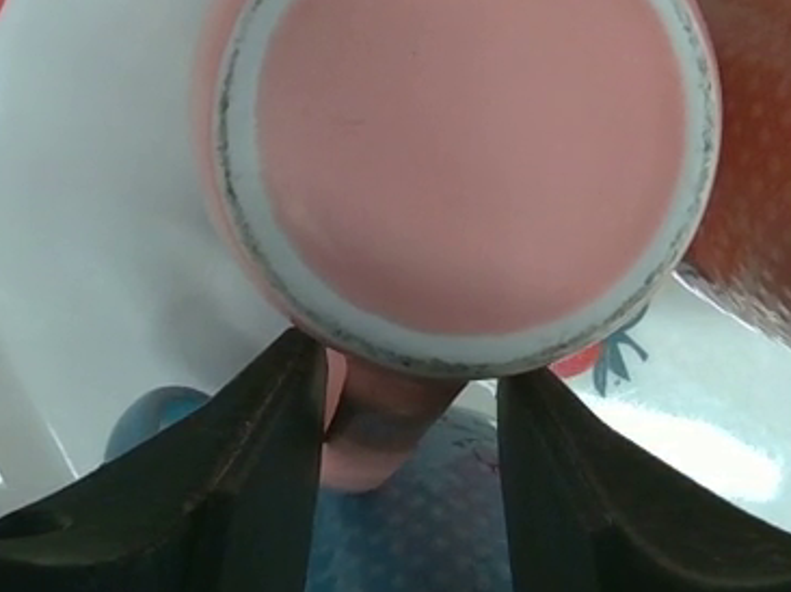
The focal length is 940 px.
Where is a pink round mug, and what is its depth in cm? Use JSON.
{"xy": [472, 124], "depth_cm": 10.3}
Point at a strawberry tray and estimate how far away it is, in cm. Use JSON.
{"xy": [59, 165], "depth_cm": 20.7}
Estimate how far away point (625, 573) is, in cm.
6.0
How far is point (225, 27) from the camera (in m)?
0.10
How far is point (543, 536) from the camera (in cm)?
8.3
